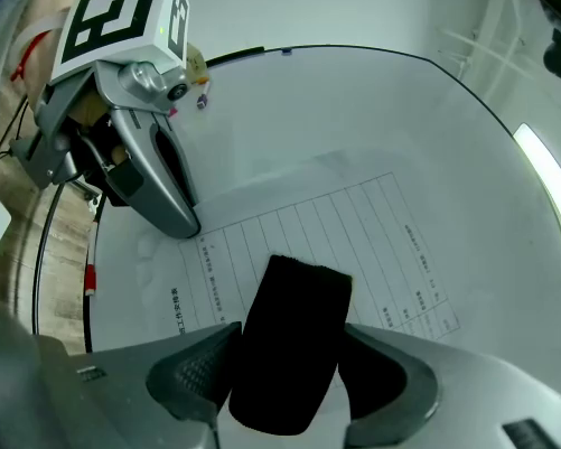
- the point at (245, 105) camera distance: 23.6cm
- the paper near (375, 244) ↔ the point at (245, 105) distance: 26.3cm
- camera-to-point at (246, 158) distance: 18.2cm
